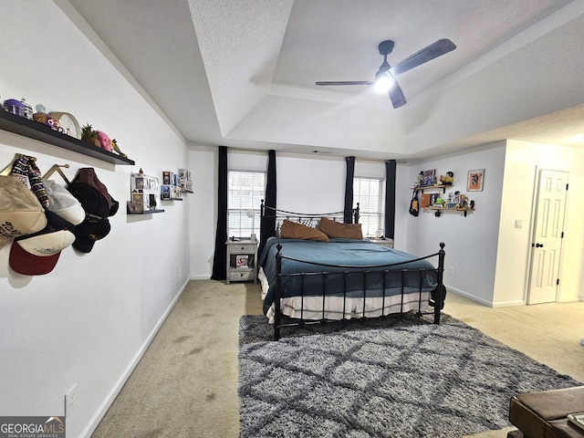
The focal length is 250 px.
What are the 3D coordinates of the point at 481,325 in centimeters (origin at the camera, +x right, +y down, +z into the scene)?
(218, 123, 290)

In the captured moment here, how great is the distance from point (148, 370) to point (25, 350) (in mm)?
1192

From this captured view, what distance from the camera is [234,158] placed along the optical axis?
171 inches

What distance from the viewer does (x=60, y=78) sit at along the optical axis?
47.0 inches

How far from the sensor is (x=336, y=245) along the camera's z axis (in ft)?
12.2

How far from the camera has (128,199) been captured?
1.92m

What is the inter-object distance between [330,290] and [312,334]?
1.60ft

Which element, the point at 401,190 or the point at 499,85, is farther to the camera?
the point at 401,190

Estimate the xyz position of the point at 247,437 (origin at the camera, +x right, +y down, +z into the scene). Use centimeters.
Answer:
(-25, 124, 143)

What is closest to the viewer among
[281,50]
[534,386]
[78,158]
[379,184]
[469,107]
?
[78,158]

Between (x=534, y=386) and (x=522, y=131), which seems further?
(x=522, y=131)

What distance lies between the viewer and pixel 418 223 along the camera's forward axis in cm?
491

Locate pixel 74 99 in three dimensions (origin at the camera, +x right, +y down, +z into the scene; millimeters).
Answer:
(-1121, -618, 1294)

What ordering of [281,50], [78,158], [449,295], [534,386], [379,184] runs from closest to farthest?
[78,158], [534,386], [281,50], [449,295], [379,184]

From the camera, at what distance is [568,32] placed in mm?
1954

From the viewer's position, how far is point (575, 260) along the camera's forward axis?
379 cm

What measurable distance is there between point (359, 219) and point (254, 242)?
7.33ft

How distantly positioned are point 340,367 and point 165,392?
51.6 inches

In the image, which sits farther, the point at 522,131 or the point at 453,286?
the point at 453,286

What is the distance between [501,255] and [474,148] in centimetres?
159

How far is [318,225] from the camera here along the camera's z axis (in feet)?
14.6

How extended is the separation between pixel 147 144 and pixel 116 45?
2.89 ft

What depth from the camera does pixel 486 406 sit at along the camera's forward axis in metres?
1.68
